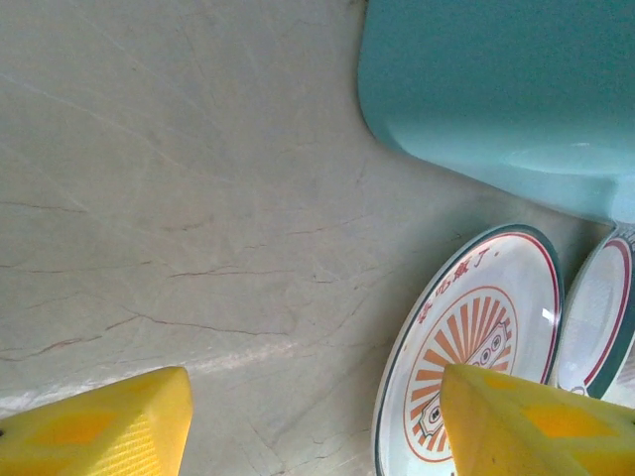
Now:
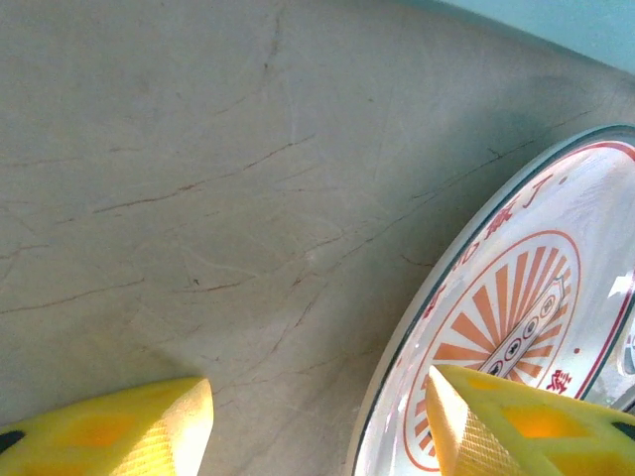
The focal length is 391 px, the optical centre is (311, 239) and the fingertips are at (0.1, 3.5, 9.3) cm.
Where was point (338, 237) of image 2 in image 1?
[377, 267]
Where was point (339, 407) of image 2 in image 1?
[366, 380]
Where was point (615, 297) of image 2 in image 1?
[542, 345]
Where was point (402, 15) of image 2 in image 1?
[413, 164]
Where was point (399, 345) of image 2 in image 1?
[403, 337]
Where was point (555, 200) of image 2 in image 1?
[493, 266]
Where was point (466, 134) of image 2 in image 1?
[442, 221]
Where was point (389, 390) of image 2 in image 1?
[395, 375]
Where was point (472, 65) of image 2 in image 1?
[445, 188]
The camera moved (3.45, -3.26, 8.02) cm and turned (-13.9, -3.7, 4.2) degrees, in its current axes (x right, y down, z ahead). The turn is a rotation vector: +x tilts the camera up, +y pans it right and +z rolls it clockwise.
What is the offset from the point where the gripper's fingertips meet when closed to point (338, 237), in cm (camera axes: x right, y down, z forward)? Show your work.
In image 1: (377, 267)
Lens distortion: small
With the camera's turn undone = (377, 267) rotated by (13.9, 3.7, -4.2) degrees = (403, 165)
Parallax in y = 165 - 237 = -72 px
Pixels from centre = 165 - 239 = -74 px
Depth = (focal length * move down - pixels from centre * move ahead) / parallax = (391 * (-3.26) - (-74) * 8.02) / (-72) = (-1274.66 - (-593.48)) / (-72) = -681.18 / (-72) = 9.5 cm
Right of the camera = (x - centre x) * depth / focal length = (338 - 311) * 9.5 / 391 = 0.7 cm
Down from the camera = (y - centre y) * depth / focal length = (237 - 239) * 9.5 / 391 = 0.0 cm
Offset = (right, down, depth) - fingertips = (0.7, 0.0, 9.5) - (0.1, 3.5, 9.3) = (0.6, -3.5, 0.2) cm
If I closed now, would that point be between the fingertips? no
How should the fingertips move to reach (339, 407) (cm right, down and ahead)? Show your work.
In image 1: (366, 380)
Lens distortion: small
With the camera's turn undone = (366, 380) rotated by (13.9, 3.7, -4.2) degrees = (395, 276)
Parallax in y = 276 - 407 = -131 px
Pixels from centre = 276 - 239 = 37 px
Depth = (focal length * move down - pixels from centre * move ahead) / parallax = (391 * (-3.26) - 37 * 8.02) / (-131) = (-1274.66 - 296.74) / (-131) = -1571.4 / (-131) = 12.0 cm
Right of the camera = (x - centre x) * depth / focal length = (339 - 311) * 12.0 / 391 = 0.9 cm
Down from the camera = (y - centre y) * depth / focal length = (407 - 239) * 12.0 / 391 = 5.2 cm
Offset = (right, down, depth) - fingertips = (0.9, 5.2, 12.0) - (0.1, 3.5, 9.3) = (0.8, 1.7, 2.7) cm
If I closed now, would that point be between the fingertips? no
